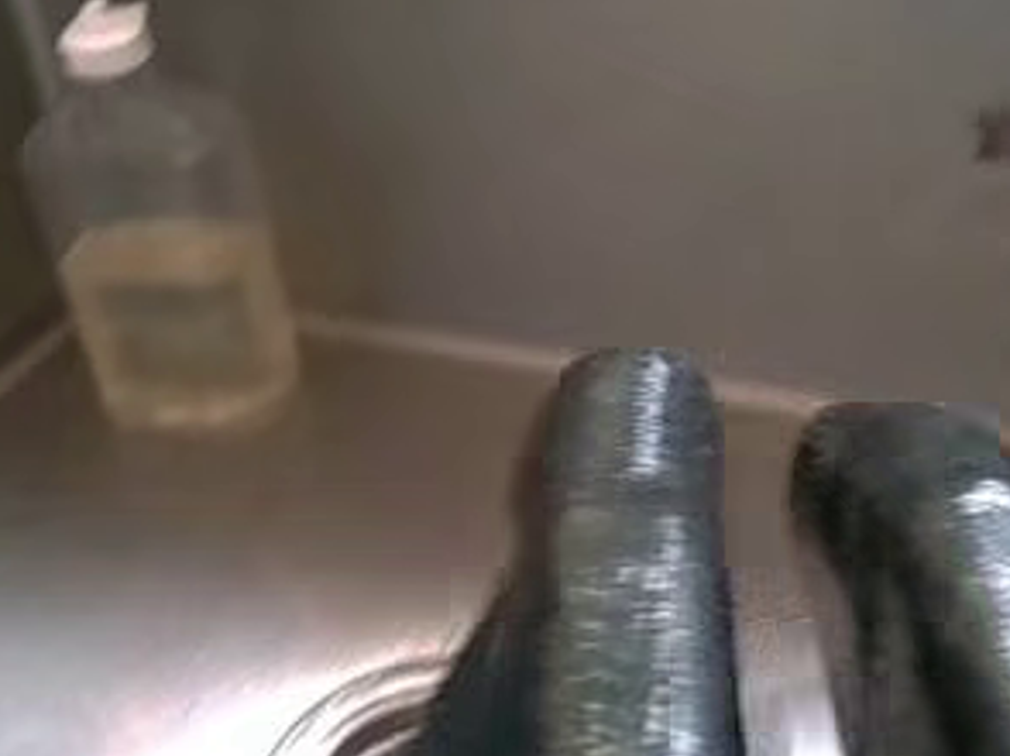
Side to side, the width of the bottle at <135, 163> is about 7.5 cm.
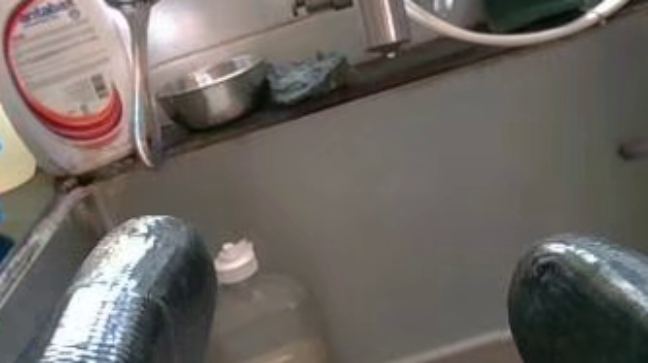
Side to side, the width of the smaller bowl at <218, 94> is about 7.4 cm.
